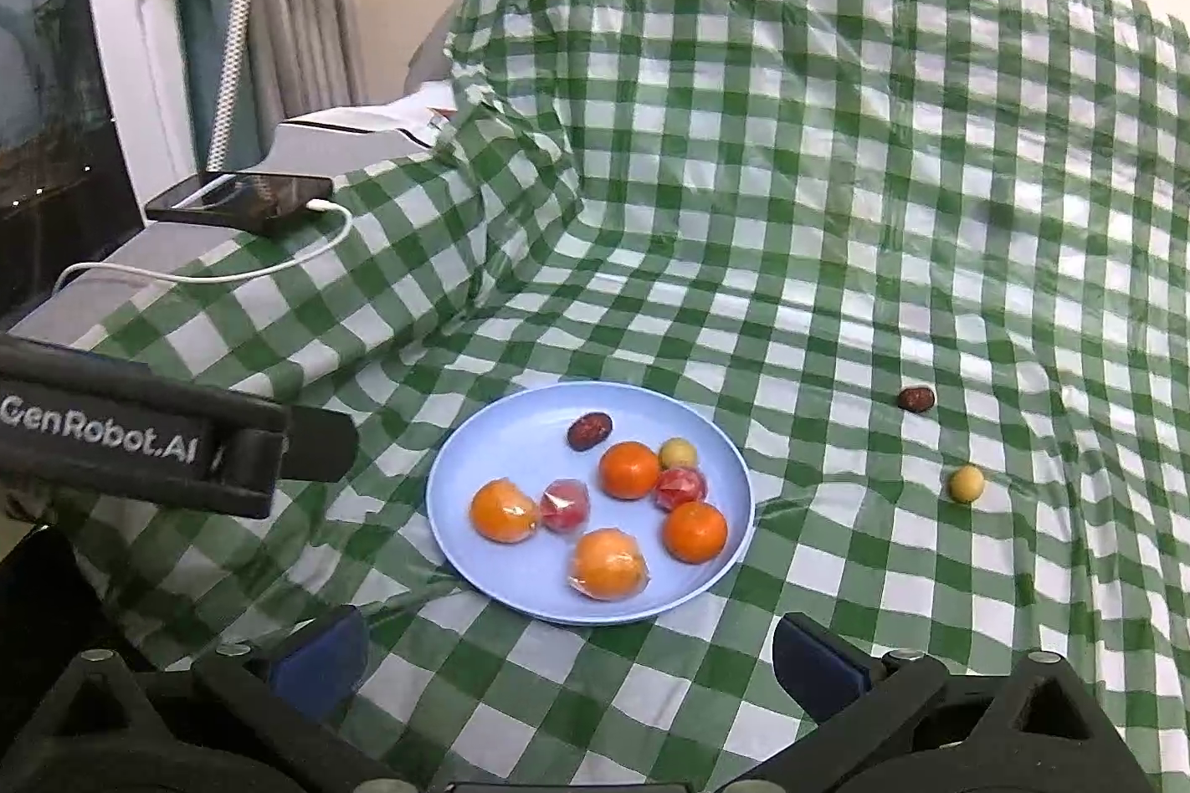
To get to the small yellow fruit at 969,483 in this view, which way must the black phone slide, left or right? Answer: Right
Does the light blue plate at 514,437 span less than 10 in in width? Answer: Yes
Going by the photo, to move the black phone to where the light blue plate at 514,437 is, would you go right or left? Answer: Right
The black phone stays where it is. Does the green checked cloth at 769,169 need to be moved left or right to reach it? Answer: Left
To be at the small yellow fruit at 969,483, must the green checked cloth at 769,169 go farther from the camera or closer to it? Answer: Closer
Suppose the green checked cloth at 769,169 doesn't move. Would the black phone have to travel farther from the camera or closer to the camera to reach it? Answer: Farther
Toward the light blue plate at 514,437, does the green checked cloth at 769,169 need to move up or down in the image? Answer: Down
